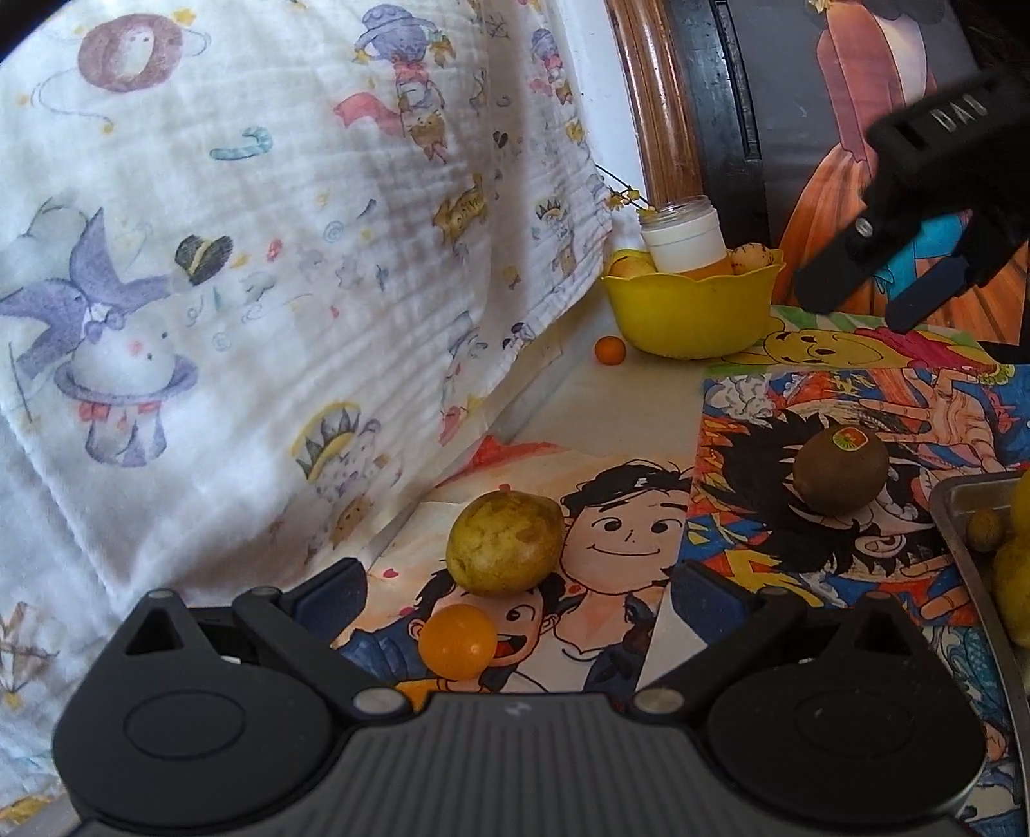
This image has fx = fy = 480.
Operator: In the actual world, the larger yellowish fruit at (506, 539) is how far from the printed white cloth at (288, 234)?
Robot: 15.5 cm
Operator: Estimate the larger yellowish fruit at (506, 539)'s real width, not how big it looks in the image.
Robot: 5.4 cm
Operator: what depth is the small orange at (459, 637) at
Robot: 19.0 cm
Operator: how far away is the larger yellowish fruit at (506, 539) from the camera in this shot
Robot: 21.5 cm
